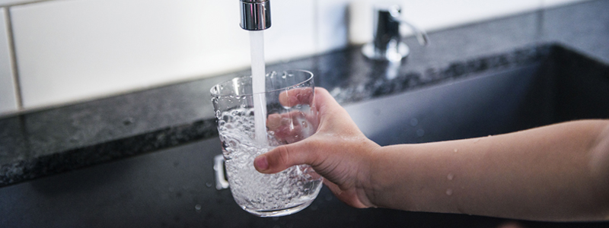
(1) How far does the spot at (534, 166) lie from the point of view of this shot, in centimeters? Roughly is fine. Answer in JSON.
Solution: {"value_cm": 51}
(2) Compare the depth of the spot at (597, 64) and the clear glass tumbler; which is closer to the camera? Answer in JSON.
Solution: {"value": "clear glass tumbler"}
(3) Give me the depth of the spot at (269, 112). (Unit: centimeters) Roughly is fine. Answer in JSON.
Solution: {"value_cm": 52}
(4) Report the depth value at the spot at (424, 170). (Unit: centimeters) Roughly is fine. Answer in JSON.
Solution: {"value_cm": 53}
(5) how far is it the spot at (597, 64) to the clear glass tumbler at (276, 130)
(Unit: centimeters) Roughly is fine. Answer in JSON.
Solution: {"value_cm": 42}
